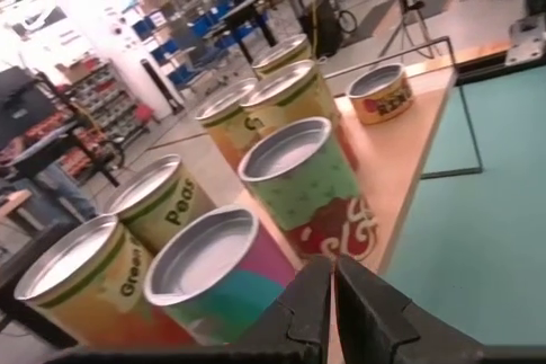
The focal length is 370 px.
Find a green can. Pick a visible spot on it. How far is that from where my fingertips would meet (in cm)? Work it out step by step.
Where the fingertips would meet: pixel (332, 270), depth ≈ 11.0 cm
Green can: pixel (296, 174), depth ≈ 20.0 cm
Forward = object depth - fingertip depth = 20.0 - 11.0 = 9.0 cm
Right of the fingertips ≈ -1.1 cm
Down from the fingertips ≈ -3.7 cm
Distance = √(forward² + right² + down²) = √(9.0² + (-1.1)² + (-3.7)²) = 9.8 cm
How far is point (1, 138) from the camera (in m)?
2.594
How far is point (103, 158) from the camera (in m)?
3.416
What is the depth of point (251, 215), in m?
0.179
